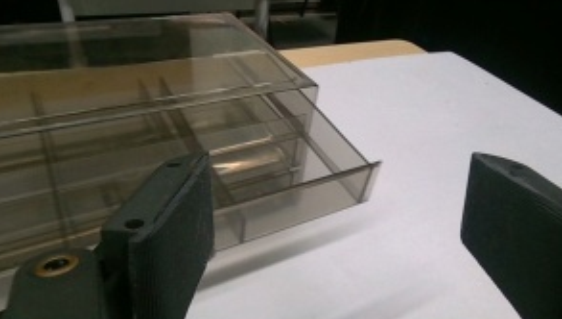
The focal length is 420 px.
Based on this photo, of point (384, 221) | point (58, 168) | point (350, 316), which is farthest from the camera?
point (384, 221)

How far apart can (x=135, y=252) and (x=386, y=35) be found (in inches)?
53.24

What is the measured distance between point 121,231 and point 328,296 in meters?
0.209

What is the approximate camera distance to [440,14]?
111.8 centimetres

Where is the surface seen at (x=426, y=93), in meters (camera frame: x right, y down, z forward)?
(0.178, -0.081, 0.500)

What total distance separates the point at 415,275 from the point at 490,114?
11.35 inches

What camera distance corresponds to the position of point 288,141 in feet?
0.861

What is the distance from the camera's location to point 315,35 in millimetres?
2182

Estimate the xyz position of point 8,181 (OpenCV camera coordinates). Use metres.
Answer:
(-0.122, 0.010, 0.196)

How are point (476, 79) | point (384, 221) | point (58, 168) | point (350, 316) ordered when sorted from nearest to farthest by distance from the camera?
point (58, 168)
point (350, 316)
point (384, 221)
point (476, 79)

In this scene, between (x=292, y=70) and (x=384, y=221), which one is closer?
(x=292, y=70)

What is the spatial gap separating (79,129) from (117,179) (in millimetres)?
30

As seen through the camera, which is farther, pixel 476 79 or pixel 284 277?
pixel 476 79

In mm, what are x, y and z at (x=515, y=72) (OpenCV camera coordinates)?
(541, -202, 929)

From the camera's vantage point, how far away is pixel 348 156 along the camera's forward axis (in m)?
0.224

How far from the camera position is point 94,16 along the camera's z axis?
1346 millimetres

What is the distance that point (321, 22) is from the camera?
7.711 feet

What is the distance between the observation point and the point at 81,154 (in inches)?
8.55

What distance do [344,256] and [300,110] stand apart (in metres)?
0.106

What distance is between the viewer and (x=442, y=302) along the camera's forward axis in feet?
0.857

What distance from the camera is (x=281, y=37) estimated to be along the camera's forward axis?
210.4 centimetres

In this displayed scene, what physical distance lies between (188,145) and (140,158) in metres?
0.026

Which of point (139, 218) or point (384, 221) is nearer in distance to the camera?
point (139, 218)
